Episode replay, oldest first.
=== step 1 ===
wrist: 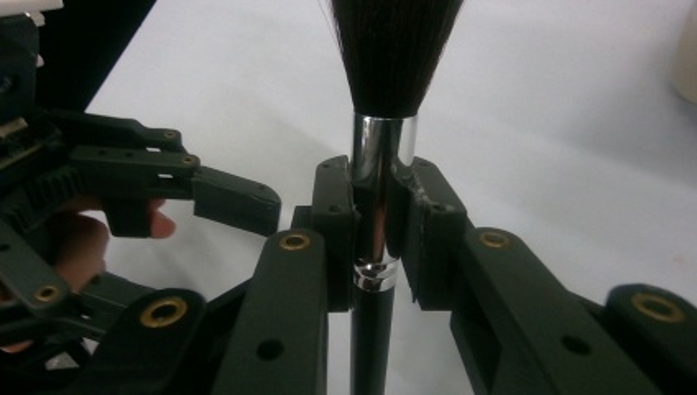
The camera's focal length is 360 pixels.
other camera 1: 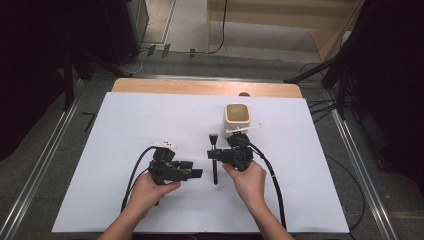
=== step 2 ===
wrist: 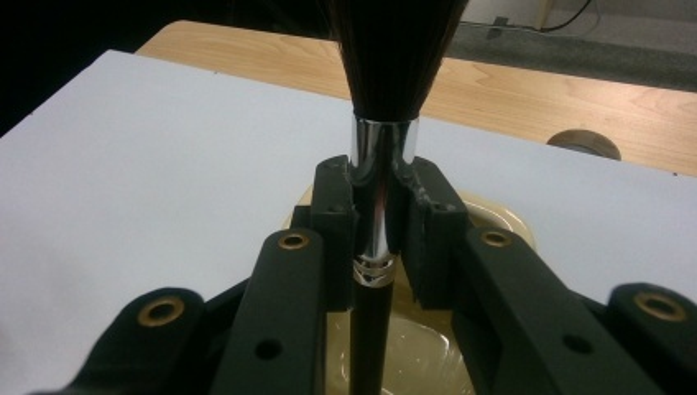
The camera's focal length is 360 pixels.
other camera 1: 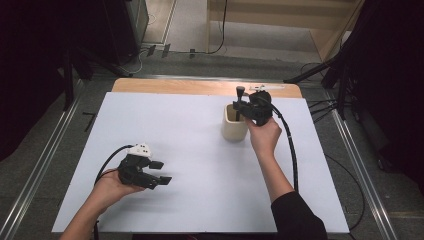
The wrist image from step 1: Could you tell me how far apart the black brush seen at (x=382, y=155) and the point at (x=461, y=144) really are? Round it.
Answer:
It comes to 10 cm.
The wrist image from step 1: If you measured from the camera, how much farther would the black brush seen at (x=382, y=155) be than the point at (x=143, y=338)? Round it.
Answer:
By about 4 cm.
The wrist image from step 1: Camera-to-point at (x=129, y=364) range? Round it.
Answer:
5 cm or so.
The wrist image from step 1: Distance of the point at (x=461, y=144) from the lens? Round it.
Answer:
Somewhere near 18 cm.
